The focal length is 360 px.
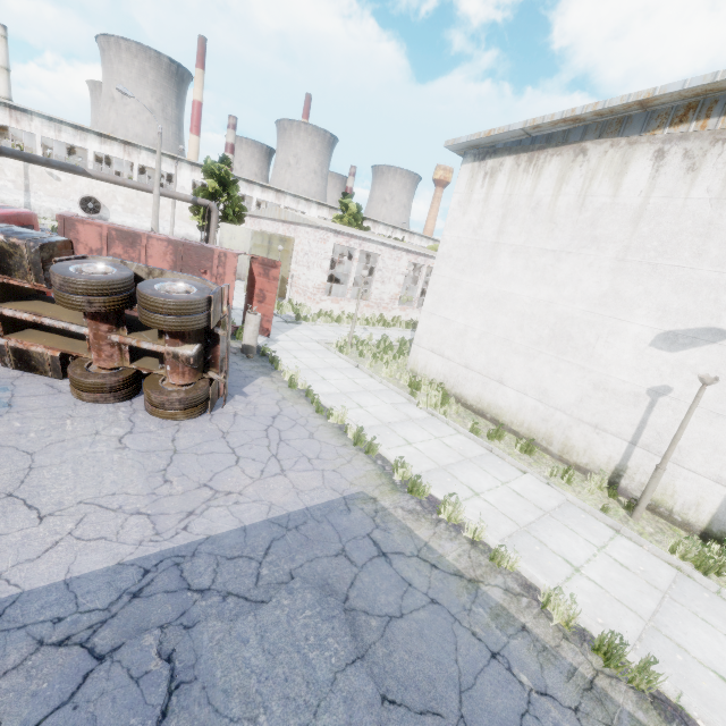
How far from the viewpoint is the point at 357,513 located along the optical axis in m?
6.08

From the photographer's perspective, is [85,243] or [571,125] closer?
[571,125]

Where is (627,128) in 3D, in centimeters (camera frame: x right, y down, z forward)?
(623, -551, 854)

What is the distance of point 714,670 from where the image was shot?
15.5ft

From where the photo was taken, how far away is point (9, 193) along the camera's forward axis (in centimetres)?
3597

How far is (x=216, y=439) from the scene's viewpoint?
720cm

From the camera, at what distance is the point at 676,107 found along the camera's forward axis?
7.86 m

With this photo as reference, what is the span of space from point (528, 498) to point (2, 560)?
8364 millimetres

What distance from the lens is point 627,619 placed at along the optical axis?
521cm

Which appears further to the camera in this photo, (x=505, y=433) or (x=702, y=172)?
(x=505, y=433)

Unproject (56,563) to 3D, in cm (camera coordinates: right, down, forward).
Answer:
(-351, 229, 416)

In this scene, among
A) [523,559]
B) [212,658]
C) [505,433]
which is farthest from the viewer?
[505,433]

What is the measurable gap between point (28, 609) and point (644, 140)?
1323 centimetres

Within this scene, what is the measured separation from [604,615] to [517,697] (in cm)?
221

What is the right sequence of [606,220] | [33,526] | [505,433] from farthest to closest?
[505,433]
[606,220]
[33,526]

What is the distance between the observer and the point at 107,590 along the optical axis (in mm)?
3998

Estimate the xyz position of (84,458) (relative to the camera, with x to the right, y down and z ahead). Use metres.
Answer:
(-4.50, 1.55, 5.86)

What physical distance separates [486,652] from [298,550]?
260 cm

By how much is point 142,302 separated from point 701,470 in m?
11.6

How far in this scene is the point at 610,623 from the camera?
5.09 metres

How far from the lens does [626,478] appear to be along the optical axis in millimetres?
8625

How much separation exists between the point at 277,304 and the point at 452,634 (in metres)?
18.6

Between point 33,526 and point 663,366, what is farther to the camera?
point 663,366
